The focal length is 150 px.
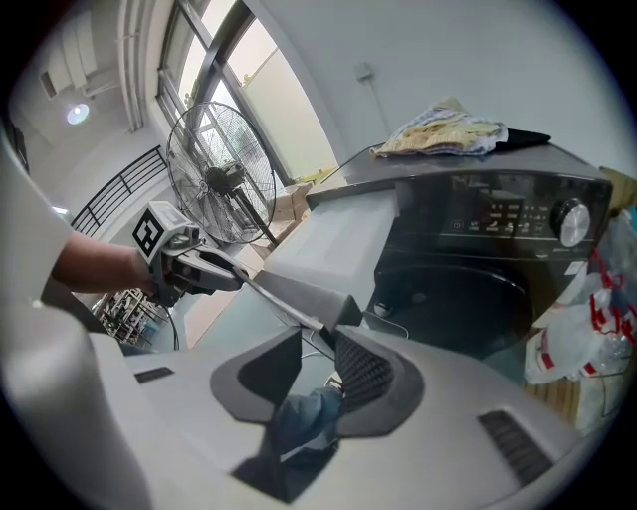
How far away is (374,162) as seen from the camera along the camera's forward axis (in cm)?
30.4

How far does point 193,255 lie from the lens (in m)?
0.197

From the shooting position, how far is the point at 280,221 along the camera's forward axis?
4.934 ft

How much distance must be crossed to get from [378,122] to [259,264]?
2012 millimetres

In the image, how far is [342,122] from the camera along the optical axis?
73.1 cm

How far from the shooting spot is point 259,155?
5.565ft

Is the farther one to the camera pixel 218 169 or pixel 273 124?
pixel 273 124

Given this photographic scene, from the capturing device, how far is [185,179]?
2929 mm

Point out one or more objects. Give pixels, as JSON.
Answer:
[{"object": "drawer", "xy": [329, 244]}]

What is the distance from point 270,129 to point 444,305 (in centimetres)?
202.3

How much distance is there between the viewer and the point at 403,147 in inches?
9.14

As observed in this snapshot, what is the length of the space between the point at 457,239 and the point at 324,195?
0.253 metres

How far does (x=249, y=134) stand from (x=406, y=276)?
2230 mm

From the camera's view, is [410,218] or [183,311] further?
[183,311]

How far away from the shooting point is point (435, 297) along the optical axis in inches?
9.63

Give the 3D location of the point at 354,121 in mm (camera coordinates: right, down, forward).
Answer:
(214, -776, 694)

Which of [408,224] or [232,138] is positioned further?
[232,138]

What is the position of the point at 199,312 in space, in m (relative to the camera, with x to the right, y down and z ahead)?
(-1.755, 0.867, 1.798)
